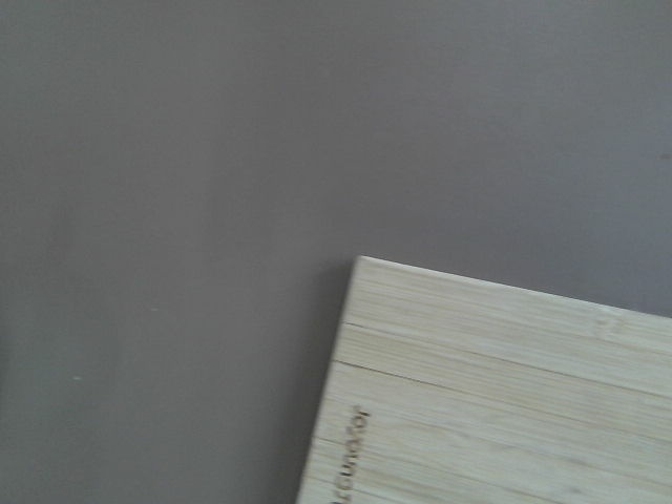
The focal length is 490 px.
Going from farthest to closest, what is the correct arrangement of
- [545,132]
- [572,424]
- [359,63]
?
1. [359,63]
2. [545,132]
3. [572,424]

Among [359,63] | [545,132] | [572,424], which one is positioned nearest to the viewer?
[572,424]

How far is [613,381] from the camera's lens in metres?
0.263

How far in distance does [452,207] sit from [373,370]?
0.111 m

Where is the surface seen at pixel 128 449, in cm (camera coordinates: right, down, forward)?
(-13.6, 13.0, 31.7)

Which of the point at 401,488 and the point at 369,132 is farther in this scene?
the point at 369,132

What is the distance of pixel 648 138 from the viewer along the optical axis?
29.0 centimetres

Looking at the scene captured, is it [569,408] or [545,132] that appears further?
[545,132]

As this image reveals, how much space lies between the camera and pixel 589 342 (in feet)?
0.878

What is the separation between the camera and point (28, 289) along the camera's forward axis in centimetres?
33.8

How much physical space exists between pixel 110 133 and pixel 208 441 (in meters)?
0.220

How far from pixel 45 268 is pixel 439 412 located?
28.0 cm

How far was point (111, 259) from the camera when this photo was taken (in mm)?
332

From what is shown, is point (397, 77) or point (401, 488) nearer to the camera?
point (401, 488)

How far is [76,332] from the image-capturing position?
330 mm

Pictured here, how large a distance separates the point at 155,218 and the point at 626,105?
12.13 inches

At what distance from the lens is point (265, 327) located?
31.2 centimetres

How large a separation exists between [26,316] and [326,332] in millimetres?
211

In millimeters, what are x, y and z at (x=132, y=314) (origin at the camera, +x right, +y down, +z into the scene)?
(-137, 43, 326)

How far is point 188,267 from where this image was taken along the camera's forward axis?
323 mm

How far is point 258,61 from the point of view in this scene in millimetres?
331

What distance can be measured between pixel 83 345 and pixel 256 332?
122 millimetres

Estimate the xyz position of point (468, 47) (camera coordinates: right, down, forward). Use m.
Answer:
(0.084, -0.130, 0.311)
